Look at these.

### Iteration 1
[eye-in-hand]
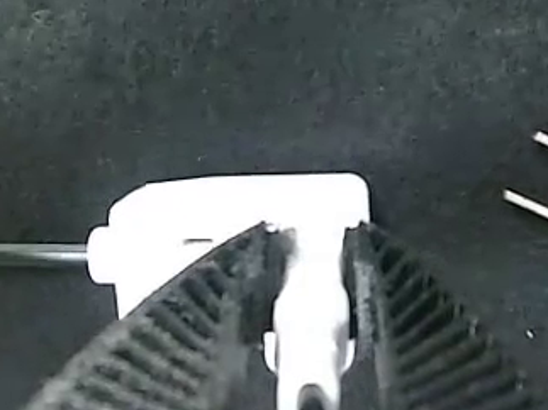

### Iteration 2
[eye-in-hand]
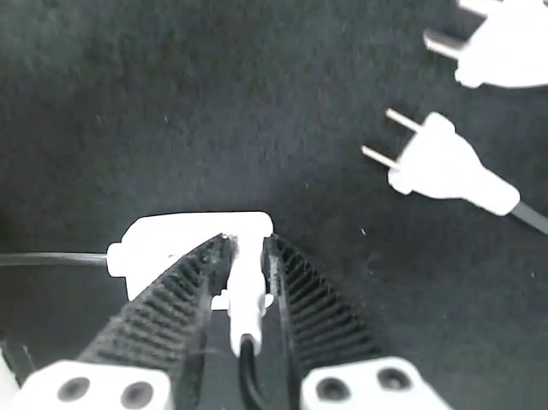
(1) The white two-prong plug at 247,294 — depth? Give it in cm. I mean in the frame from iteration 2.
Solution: Estimated at 11.6 cm.
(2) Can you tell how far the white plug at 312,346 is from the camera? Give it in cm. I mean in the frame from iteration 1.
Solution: The white plug at 312,346 sits about 12.0 cm away.
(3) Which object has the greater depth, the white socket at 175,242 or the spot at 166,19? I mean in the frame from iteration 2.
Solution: The white socket at 175,242.
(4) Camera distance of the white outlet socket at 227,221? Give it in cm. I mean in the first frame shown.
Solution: Depth: 14.7 cm.
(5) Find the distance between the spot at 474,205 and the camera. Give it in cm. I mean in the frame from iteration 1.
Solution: Looks like 14.7 cm.
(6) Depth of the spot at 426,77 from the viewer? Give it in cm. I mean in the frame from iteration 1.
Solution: Its depth is about 14.1 cm.
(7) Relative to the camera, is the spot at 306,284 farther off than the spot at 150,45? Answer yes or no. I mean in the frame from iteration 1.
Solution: No.
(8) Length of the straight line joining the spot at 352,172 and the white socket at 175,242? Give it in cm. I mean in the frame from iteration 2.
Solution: Estimated: 6.3 cm.
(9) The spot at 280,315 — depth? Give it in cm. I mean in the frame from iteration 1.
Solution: The depth is 12.4 cm.
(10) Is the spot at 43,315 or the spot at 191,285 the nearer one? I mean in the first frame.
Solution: The spot at 191,285 sits closer.
